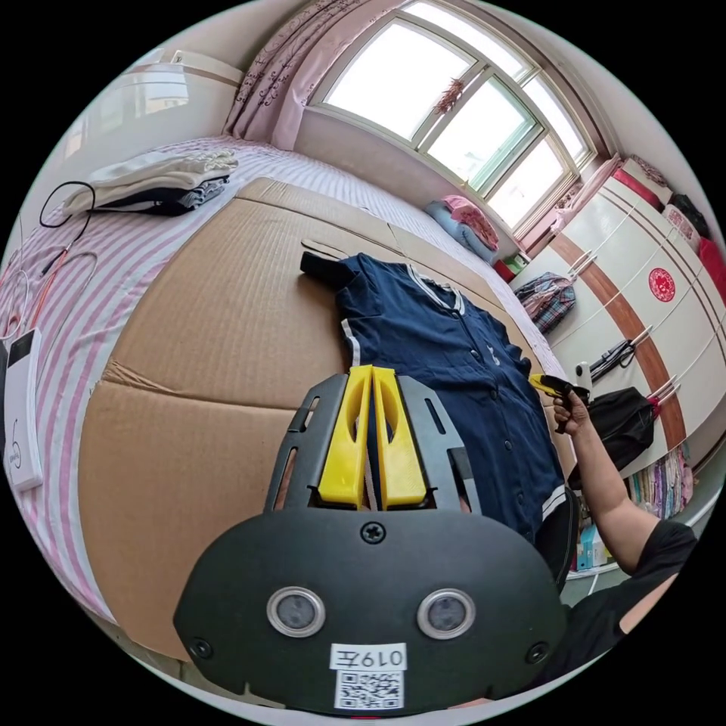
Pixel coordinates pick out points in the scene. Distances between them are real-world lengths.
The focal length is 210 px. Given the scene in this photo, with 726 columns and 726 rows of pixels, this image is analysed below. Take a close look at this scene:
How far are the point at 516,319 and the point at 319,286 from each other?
3.591 feet

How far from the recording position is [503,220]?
6.447ft

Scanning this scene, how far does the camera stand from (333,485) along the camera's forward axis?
0.209 feet

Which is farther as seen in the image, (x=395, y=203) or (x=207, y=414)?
(x=395, y=203)

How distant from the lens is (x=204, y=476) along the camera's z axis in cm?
12.2

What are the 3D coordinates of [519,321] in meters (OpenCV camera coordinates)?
(0.853, -0.260, 0.991)

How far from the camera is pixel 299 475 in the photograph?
0.066 m

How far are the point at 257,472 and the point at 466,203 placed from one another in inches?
76.67

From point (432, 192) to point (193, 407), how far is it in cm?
219.1

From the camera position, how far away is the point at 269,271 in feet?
0.890

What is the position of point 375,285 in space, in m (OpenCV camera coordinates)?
(0.015, -0.149, 0.369)

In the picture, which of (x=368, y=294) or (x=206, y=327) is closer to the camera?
(x=206, y=327)

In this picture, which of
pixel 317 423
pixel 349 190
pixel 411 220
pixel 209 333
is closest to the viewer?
pixel 317 423

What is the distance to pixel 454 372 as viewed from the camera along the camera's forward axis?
344 mm

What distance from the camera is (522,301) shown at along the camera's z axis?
5.901ft

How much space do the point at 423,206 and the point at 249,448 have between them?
216.2 cm

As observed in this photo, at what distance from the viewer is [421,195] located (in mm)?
1480

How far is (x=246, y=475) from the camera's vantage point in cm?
14.0

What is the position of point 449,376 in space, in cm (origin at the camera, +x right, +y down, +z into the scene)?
(13.3, 1.4, 32.9)

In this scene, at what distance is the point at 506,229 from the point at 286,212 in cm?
269.7

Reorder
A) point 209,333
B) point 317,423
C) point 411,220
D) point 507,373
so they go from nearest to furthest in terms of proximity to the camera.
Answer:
point 317,423 < point 209,333 < point 507,373 < point 411,220

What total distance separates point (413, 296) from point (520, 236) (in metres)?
2.982

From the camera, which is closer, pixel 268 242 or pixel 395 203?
pixel 268 242
